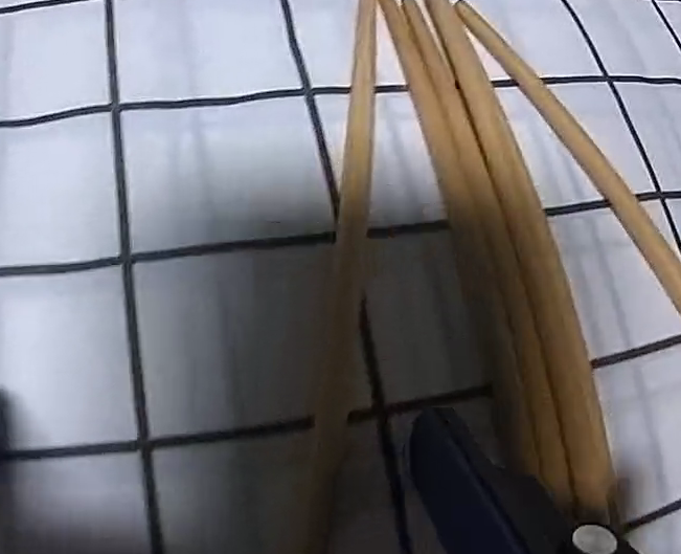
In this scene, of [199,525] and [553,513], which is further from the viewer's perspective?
[199,525]

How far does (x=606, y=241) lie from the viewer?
6.13 inches

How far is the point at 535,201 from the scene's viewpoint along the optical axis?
153 mm

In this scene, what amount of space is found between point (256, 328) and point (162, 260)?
2.4 cm

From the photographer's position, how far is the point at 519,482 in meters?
0.095

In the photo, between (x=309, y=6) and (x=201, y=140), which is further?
(x=309, y=6)

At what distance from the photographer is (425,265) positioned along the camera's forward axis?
0.143m

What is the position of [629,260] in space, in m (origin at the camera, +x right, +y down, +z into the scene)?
(0.076, -0.003, 0.155)

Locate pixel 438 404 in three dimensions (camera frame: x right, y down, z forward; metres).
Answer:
(0.021, 0.026, 0.132)

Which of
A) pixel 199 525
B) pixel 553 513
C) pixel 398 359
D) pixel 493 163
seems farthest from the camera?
pixel 493 163

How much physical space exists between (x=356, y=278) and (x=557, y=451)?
0.059 metres

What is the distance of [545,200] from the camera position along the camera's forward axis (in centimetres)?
15.7

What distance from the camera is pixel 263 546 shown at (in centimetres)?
11.4

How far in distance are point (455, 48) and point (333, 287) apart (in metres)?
0.078

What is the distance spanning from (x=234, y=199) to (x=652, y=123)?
12.9 cm

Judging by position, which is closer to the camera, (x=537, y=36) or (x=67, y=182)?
(x=67, y=182)

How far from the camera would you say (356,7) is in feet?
0.551

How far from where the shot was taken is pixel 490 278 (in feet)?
0.469

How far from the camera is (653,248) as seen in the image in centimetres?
15.8

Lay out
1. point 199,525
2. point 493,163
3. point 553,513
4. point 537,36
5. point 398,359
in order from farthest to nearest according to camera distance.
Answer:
point 537,36, point 493,163, point 398,359, point 199,525, point 553,513

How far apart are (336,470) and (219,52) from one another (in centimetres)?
10.4

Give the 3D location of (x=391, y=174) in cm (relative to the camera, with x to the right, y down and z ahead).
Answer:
(1.2, -2.4, 15.0)
